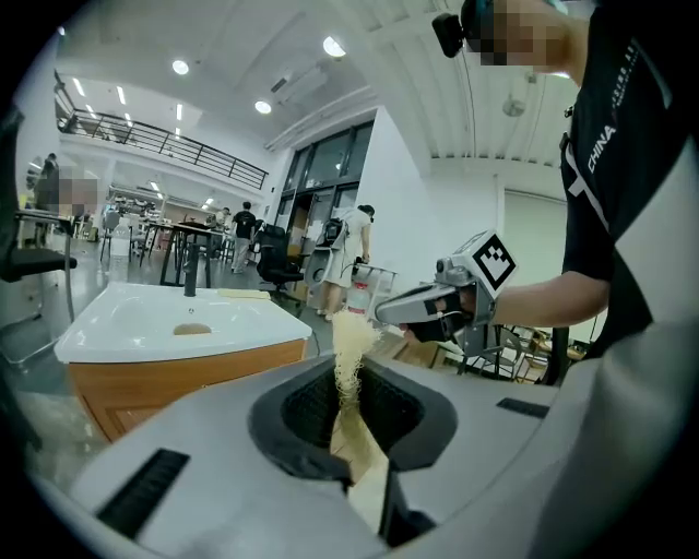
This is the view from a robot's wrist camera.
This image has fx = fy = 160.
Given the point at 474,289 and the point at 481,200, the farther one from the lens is the point at 481,200.
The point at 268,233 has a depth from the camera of two hundred twenty-six centimetres.
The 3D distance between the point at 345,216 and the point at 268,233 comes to one hundred twenty-one centimetres.
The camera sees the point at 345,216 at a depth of one hundred eighty-nine centimetres.
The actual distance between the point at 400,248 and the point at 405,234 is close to twenty-four centimetres.
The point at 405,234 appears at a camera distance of two hundred forty-seven centimetres.
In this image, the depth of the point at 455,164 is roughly one hundred ninety-six centimetres.
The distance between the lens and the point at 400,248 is two hundred fifty-one centimetres.
